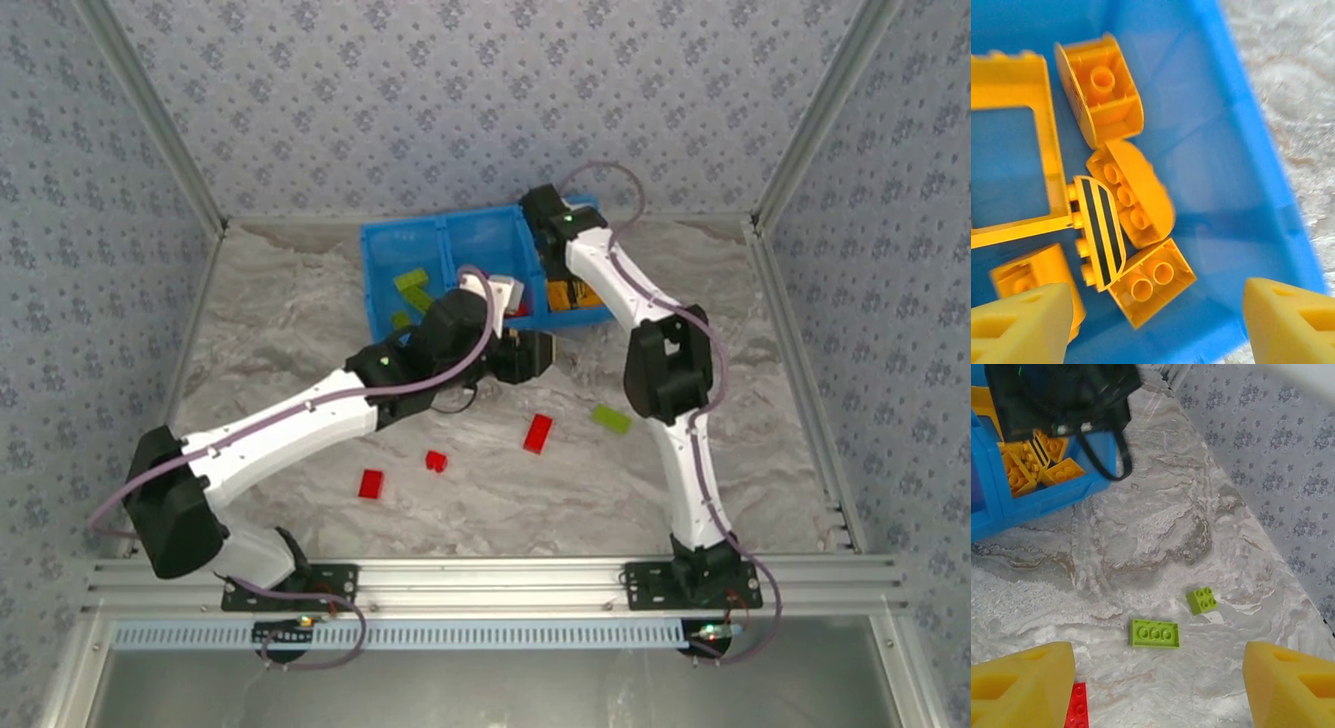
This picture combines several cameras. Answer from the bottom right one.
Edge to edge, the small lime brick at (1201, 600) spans 4 centimeters.
